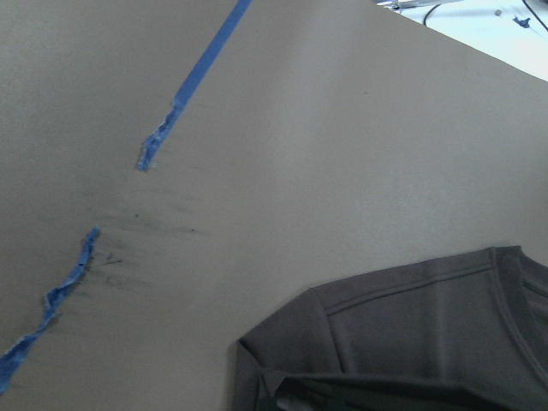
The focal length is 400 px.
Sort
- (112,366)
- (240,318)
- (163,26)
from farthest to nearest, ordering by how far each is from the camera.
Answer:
(163,26) > (240,318) > (112,366)

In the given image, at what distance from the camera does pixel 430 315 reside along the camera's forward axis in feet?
0.802

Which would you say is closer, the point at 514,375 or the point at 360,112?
the point at 514,375

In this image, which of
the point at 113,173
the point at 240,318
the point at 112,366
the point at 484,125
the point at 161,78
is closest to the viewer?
the point at 112,366

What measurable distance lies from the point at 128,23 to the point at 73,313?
0.211 metres

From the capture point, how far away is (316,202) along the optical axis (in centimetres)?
26.3

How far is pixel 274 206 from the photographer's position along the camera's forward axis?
25.4 cm

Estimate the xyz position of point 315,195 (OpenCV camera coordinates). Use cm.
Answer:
(2.7, -0.8, 26.5)

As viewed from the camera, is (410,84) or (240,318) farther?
(410,84)

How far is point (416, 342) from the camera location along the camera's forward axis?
235mm

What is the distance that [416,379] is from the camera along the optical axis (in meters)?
0.211

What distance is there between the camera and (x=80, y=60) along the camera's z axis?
0.269 meters

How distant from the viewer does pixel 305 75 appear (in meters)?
0.311

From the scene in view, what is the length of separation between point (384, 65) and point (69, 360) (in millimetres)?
310

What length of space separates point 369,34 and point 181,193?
0.228 m

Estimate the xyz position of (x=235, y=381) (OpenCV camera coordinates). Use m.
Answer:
(-0.020, 0.089, 0.204)

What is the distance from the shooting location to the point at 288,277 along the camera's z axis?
0.235 m

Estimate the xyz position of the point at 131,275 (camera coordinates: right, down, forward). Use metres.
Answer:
(-0.077, 0.036, 0.215)

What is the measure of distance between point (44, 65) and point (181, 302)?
0.598 ft

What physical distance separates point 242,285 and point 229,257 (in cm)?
1.8

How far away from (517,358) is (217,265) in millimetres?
194

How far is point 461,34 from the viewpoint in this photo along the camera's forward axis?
0.566 m

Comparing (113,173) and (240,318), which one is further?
(113,173)
